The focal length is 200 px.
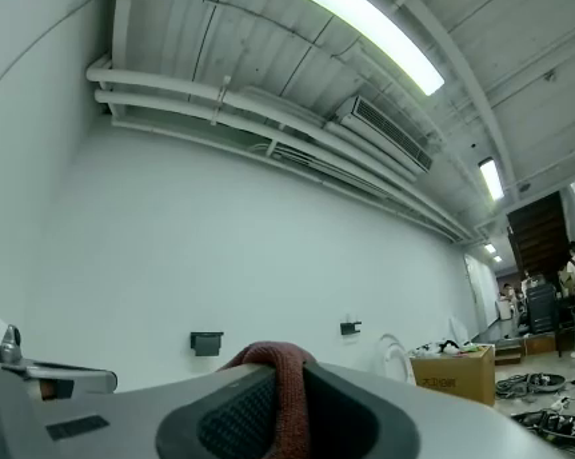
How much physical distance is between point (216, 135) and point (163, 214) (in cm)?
84.8

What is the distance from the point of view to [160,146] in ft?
4.731

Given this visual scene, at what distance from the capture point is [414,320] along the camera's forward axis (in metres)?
1.975

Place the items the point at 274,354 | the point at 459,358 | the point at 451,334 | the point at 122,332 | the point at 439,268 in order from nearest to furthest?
the point at 274,354
the point at 122,332
the point at 459,358
the point at 451,334
the point at 439,268

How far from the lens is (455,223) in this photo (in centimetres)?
288.3

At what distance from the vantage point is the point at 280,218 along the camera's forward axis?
1672 mm

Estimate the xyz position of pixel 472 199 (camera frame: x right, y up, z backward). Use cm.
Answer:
(323.7, 65.7, -279.6)

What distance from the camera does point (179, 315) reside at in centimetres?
100.9

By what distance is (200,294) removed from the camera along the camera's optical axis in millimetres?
1122

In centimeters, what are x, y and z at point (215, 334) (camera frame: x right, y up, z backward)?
(-39.9, -55.7, -96.4)

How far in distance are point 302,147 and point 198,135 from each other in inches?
34.08

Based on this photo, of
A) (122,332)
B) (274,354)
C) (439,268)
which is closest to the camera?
(274,354)

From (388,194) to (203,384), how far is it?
276.2 centimetres

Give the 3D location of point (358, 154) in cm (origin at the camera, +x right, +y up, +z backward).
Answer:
(63.9, 70.6, -177.4)

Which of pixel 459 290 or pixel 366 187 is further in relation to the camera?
pixel 459 290

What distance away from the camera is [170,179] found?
1.357 metres

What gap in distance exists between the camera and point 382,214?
253.9cm

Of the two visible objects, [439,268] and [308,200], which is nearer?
[308,200]

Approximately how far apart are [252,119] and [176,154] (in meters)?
0.660

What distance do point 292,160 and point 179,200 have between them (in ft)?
3.609

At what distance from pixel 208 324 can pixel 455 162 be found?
3.256m

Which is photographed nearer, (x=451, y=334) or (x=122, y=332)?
(x=122, y=332)

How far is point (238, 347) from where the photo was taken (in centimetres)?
107.2
